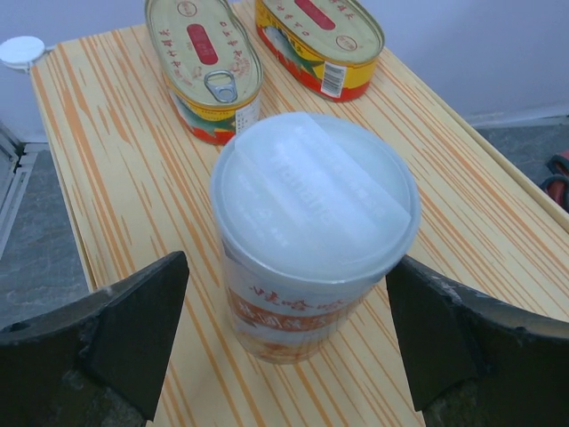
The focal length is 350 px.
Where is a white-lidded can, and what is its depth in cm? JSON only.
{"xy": [315, 199], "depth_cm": 10.3}
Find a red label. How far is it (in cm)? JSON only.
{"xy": [196, 31], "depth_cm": 27.1}
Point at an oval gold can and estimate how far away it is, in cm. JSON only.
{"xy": [212, 67], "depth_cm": 25.3}
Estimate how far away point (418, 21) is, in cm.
51.6
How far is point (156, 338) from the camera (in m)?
0.113
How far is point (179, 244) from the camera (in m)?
0.219
